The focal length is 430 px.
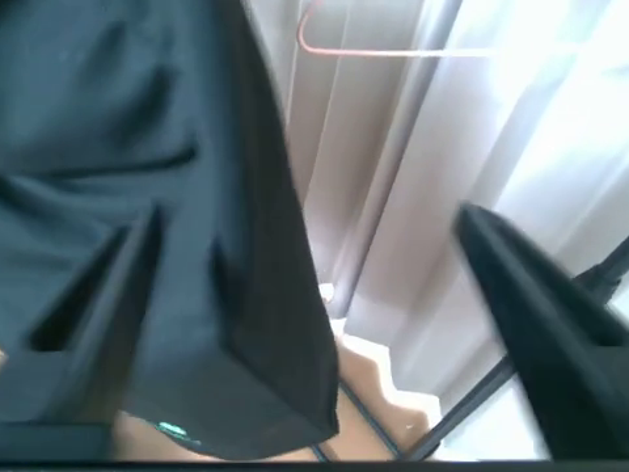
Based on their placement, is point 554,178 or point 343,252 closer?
point 554,178

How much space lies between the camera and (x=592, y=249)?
2.027 ft

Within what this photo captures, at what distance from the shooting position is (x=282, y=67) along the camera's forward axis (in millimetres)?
1054

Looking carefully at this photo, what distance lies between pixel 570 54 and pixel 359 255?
1.996 ft

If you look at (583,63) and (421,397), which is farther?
(421,397)

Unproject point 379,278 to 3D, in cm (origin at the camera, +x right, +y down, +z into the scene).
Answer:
(15.3, 10.2, 102.1)

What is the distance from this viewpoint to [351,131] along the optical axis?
3.067ft

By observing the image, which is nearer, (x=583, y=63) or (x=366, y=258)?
(x=583, y=63)

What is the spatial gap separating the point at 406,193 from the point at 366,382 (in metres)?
0.62

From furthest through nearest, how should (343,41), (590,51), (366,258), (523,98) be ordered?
(366,258), (343,41), (523,98), (590,51)

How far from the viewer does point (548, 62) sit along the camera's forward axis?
1.816 feet

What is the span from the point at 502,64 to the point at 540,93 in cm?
7.8

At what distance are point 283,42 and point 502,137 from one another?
582 mm

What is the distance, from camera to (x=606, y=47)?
1.596ft

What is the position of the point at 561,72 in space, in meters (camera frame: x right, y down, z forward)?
(0.299, -0.198, 0.533)

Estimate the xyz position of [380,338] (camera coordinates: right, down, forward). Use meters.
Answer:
(0.183, 0.288, 1.198)

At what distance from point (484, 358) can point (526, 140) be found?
0.50 m

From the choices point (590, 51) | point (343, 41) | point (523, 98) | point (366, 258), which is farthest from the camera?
point (366, 258)

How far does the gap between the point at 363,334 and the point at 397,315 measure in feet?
0.51

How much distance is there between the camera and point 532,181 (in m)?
0.63

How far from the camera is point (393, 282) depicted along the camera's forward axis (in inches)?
40.09

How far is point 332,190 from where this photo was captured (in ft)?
3.51

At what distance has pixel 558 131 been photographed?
566mm
